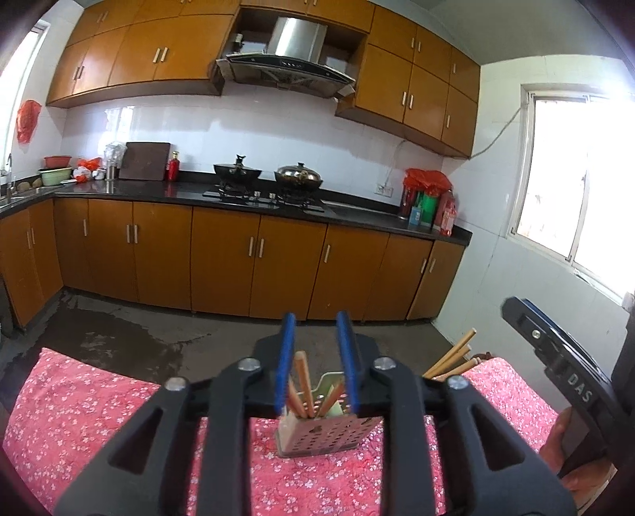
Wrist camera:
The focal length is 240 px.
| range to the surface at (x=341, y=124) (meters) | 1.695 |
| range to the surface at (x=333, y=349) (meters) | 1.474 |
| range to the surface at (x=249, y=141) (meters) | 1.598 |
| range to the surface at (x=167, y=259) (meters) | 1.223 |
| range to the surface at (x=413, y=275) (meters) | 1.662 |
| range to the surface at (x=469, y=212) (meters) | 1.679 |
